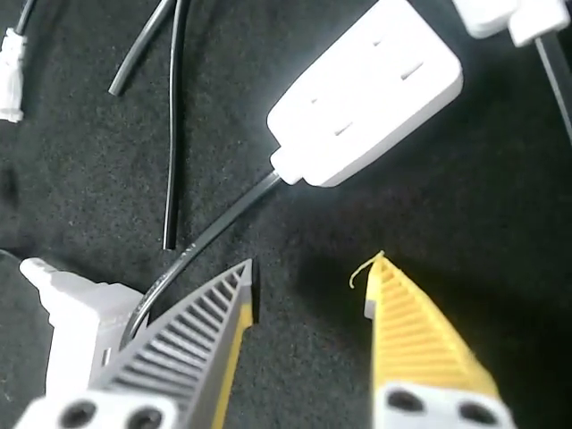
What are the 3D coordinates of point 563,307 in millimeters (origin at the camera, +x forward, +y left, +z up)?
(117, -81, -26)

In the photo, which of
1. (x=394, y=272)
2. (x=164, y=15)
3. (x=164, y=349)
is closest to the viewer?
(x=164, y=349)

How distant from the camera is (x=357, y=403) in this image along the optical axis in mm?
147

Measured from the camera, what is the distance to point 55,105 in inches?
9.04

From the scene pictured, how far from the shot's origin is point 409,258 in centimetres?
13.7

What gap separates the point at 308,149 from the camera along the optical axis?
0.437ft

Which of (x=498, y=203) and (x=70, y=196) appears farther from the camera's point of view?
(x=70, y=196)

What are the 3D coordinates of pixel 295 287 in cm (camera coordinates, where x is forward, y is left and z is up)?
(15.8, -0.4, -2.8)

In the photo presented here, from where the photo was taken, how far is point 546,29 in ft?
0.359

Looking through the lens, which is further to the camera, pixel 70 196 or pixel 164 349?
pixel 70 196

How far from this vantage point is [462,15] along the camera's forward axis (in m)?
0.120

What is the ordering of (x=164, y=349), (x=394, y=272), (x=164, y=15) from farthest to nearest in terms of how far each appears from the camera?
1. (x=164, y=15)
2. (x=394, y=272)
3. (x=164, y=349)

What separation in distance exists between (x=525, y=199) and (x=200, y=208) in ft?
0.406

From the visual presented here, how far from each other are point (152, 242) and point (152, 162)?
0.126ft

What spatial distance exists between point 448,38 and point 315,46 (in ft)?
0.152

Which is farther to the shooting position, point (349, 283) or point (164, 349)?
point (349, 283)

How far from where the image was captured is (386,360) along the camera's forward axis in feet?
0.300

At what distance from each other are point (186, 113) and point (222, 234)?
57 millimetres

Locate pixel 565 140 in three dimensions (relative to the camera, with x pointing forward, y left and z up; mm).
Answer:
(116, -80, 22)

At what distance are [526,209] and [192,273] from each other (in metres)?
0.132

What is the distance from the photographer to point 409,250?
0.450ft

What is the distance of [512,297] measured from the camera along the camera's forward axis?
0.404ft

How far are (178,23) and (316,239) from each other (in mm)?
112
